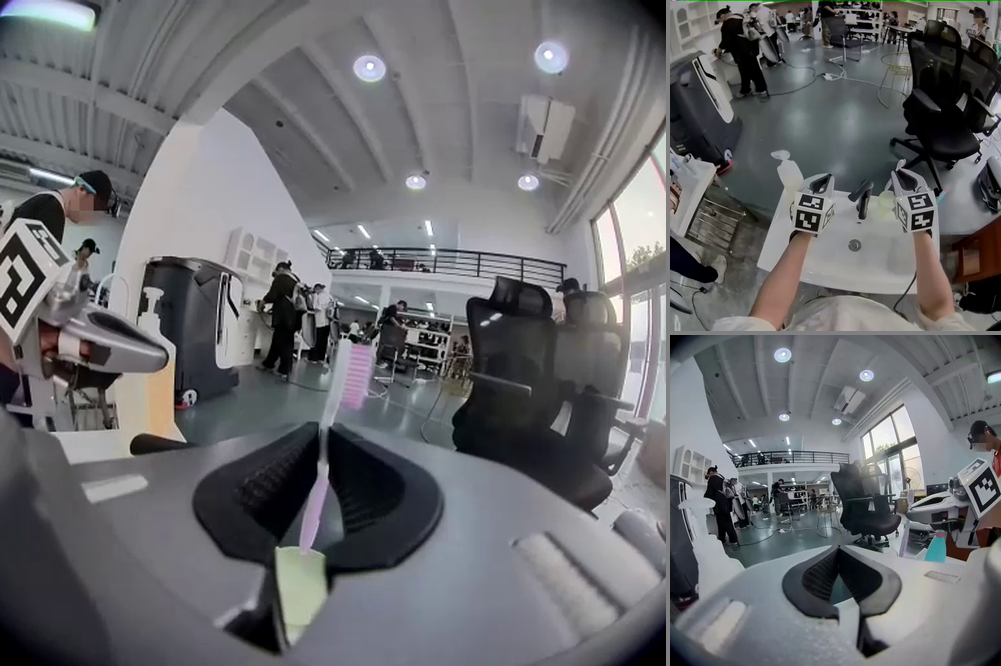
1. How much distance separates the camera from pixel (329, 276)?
15.7 ft
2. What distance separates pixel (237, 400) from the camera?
4.7 ft
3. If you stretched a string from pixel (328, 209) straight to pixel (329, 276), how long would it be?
11.6 ft
